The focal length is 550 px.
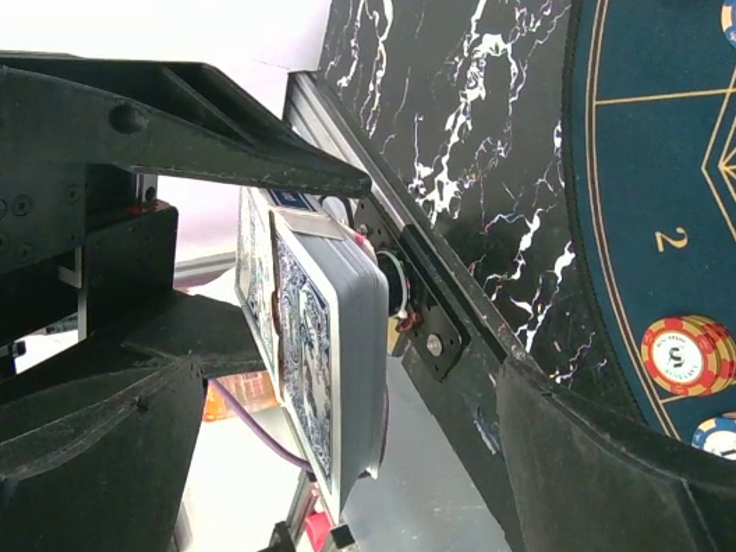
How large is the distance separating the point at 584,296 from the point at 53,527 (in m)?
0.32

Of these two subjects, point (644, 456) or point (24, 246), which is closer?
point (644, 456)

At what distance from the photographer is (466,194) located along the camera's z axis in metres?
0.43

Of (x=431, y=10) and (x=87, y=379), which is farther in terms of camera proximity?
(x=431, y=10)

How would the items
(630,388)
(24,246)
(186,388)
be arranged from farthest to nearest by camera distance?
1. (630,388)
2. (24,246)
3. (186,388)

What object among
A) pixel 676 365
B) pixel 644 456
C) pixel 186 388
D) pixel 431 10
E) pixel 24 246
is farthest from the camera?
pixel 431 10

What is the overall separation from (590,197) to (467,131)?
124 mm

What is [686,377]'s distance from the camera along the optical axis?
0.28 metres

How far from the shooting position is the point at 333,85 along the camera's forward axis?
0.59m

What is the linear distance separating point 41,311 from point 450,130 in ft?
1.07

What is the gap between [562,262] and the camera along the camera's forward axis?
354mm

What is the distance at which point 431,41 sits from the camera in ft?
1.42

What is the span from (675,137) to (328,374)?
237 mm

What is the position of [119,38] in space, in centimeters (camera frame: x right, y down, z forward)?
(-25.2, -24.1, 55.1)

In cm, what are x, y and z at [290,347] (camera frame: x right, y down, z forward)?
(-2.1, 2.0, 15.0)

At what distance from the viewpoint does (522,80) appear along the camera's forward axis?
0.36 metres

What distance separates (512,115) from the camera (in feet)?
1.22

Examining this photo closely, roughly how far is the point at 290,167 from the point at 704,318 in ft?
0.73

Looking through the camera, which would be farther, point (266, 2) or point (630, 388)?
point (266, 2)

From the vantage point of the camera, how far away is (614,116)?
0.30 meters

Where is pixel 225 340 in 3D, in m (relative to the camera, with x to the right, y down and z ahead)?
(-0.055, 0.025, 0.207)

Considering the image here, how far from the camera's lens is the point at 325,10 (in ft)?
2.03

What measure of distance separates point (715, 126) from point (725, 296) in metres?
0.08
